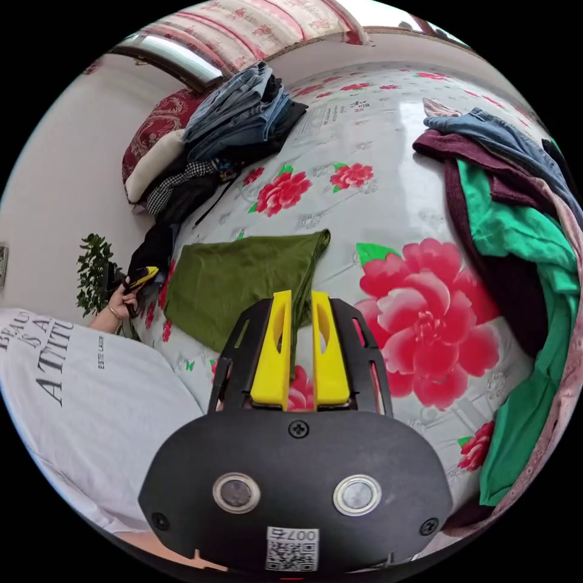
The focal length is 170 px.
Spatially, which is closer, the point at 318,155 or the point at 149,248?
the point at 318,155

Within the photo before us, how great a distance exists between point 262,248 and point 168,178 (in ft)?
2.029

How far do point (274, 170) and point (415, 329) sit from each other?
528 millimetres

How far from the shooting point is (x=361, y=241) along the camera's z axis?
245mm

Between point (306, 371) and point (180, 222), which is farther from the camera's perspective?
point (180, 222)

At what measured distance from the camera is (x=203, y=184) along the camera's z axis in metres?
0.569

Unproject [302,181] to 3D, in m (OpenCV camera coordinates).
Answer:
(0.026, -0.274, 0.353)

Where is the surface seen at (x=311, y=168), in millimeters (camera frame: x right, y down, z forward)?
(51, -315, 350)

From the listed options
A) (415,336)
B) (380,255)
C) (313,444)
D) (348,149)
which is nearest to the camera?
(313,444)

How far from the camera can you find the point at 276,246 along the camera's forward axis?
309 mm

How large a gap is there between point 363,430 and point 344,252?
24.8cm

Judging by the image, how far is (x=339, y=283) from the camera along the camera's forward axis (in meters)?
0.247

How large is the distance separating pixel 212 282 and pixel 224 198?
0.350 metres

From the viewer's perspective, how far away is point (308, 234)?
0.288 metres

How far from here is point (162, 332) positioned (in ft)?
1.770

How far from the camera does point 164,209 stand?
2.013 ft

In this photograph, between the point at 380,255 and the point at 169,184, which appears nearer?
the point at 380,255

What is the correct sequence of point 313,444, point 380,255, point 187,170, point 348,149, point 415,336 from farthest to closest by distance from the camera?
1. point 187,170
2. point 348,149
3. point 380,255
4. point 415,336
5. point 313,444

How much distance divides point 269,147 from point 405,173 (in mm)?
450

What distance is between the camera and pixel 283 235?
1.015 ft

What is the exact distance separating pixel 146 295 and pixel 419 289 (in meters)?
1.186

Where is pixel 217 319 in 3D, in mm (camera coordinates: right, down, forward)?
(-164, 52, 355)

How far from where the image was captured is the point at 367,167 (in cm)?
27.2
